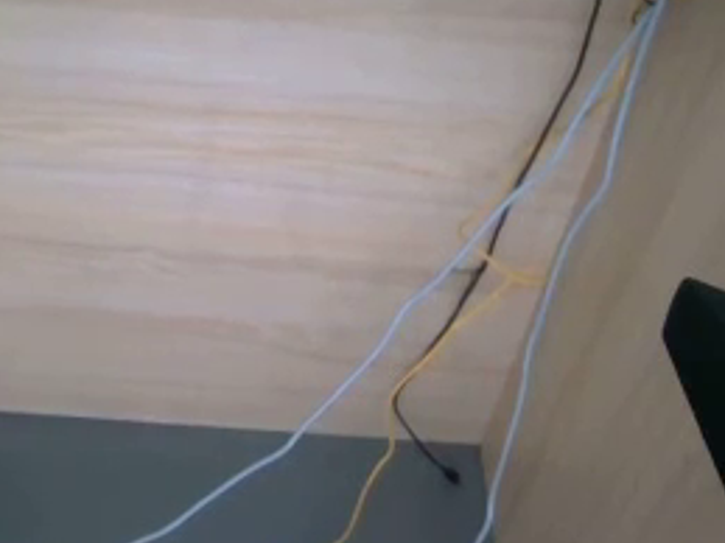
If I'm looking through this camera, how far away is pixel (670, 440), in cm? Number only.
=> 81.2
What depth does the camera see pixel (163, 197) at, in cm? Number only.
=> 102.2
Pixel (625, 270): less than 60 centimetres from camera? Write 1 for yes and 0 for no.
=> 0
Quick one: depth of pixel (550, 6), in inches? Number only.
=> 35.9
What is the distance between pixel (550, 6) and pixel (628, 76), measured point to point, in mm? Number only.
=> 101
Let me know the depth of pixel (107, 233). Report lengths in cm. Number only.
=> 104.9
